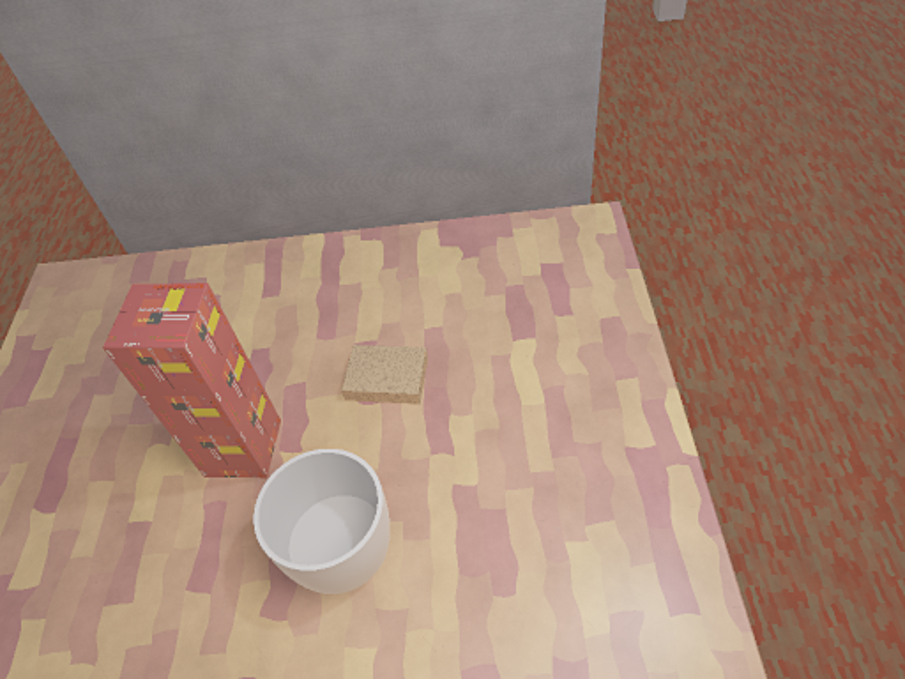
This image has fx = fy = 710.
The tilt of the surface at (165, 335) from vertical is 90°.
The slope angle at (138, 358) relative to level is 90°.
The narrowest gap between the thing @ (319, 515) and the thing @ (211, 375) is 6 cm.
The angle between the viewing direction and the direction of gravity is 39°.
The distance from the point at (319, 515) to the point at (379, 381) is 17 cm.
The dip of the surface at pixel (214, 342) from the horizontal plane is 90°.
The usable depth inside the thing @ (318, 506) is 8 cm.
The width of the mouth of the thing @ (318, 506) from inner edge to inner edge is 12 cm.
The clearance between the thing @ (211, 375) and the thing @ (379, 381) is 8 cm.
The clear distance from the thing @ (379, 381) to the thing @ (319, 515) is 12 cm.
